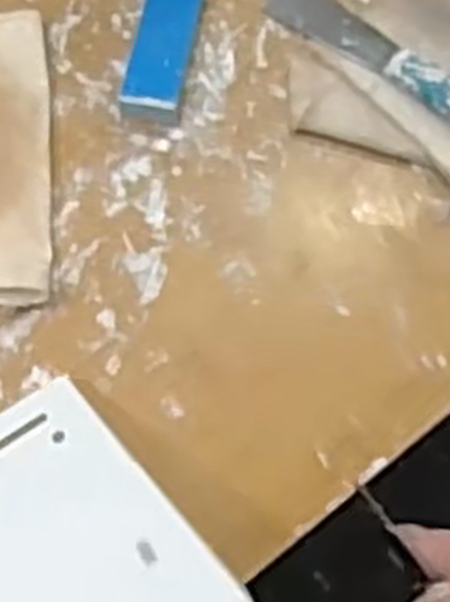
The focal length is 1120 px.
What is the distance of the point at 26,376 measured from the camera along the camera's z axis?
1.434 ft

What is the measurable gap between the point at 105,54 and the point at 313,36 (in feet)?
0.31

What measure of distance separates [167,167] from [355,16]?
0.11 meters

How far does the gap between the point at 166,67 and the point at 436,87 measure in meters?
0.12

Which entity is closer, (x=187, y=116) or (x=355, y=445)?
(x=355, y=445)

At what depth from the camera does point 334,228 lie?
0.47 metres

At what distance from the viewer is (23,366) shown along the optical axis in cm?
43.8

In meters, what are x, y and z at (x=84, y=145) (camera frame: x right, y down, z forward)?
(-0.060, -0.066, 0.473)

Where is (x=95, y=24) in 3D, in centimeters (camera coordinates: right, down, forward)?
(-5.8, -12.5, 49.8)

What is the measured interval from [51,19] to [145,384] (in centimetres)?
17.6

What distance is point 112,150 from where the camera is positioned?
474 millimetres

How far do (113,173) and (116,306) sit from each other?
6.0cm

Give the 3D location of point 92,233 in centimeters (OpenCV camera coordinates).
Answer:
(-5.4, -2.8, 45.9)

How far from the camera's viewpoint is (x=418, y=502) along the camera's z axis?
1.15 metres

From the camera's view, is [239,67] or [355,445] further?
[239,67]

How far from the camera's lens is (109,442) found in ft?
1.31

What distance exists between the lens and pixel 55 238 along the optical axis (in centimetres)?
45.5

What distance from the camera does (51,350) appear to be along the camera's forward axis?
0.44 metres

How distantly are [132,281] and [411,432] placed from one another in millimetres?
121

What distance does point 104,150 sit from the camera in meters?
0.47
